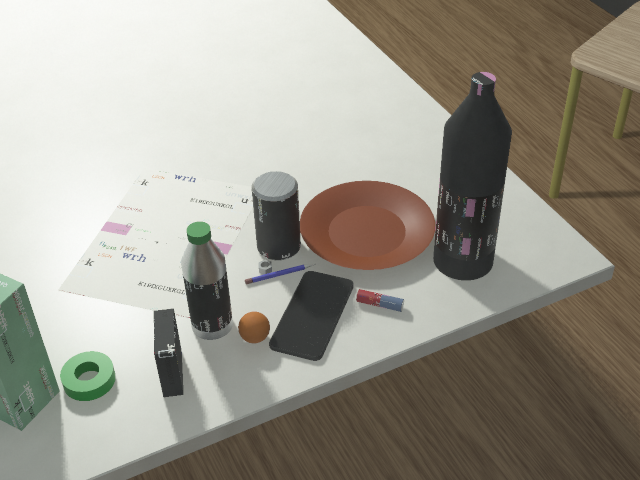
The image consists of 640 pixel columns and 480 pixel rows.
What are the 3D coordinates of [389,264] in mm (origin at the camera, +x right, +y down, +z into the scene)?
(100, 35, 1327)

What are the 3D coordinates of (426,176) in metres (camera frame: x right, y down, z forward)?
(0.174, -0.104, 1.505)

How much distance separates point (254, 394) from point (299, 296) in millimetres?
175

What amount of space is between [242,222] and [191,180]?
0.140m

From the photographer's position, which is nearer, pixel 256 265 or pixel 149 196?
pixel 256 265

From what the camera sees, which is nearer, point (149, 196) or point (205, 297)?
point (205, 297)

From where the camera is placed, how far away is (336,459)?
201.6cm

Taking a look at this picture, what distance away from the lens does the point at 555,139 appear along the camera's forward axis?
9.422 feet

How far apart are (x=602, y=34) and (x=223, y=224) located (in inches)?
57.12

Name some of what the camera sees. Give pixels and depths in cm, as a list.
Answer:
- ball (254, 327): 121.6 cm
- plate (367, 225): 141.2 cm

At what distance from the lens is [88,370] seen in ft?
3.981

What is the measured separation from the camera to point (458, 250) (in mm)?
1289

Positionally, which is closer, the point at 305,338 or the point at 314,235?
the point at 305,338

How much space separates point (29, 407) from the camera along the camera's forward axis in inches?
45.02

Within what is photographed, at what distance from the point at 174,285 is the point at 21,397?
0.287 m

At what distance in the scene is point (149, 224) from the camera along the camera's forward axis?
56.35 inches

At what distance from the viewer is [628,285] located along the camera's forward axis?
239.2 centimetres

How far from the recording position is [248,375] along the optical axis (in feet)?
3.948
